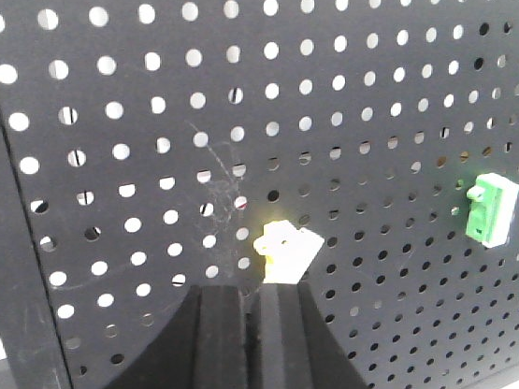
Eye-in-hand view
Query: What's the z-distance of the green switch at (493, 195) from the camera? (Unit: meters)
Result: 0.244m.
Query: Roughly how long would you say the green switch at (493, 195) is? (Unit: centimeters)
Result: It measures roughly 3.9cm.
